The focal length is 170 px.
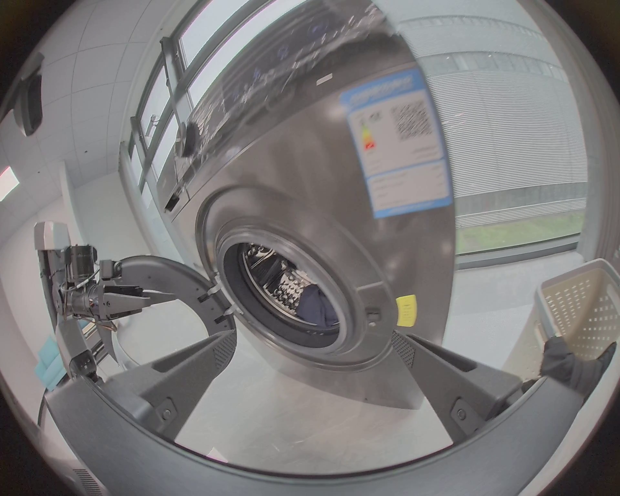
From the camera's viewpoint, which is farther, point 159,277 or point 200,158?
point 159,277

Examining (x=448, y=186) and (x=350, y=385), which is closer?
(x=448, y=186)

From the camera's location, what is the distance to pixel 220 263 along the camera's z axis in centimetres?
34.5

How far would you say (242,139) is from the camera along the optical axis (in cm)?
16.3

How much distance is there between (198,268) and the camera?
1.413 feet

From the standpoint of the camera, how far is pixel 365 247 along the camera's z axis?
16.7 centimetres

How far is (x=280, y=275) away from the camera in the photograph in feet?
2.239

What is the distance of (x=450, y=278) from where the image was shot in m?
0.136

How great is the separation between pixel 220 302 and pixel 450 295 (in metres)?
0.484

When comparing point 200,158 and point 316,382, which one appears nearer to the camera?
point 200,158

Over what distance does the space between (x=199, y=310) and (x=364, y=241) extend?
44.1cm

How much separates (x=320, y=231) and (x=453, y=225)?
5.21 inches

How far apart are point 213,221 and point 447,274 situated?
357mm

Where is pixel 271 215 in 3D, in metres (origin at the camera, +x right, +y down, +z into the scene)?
(-0.050, -0.042, 0.214)

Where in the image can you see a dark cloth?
[567,366]

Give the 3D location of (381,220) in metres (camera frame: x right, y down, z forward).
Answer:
(0.065, -0.024, 0.145)

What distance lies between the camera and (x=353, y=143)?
0.123 metres

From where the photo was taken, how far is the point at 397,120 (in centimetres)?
9.9
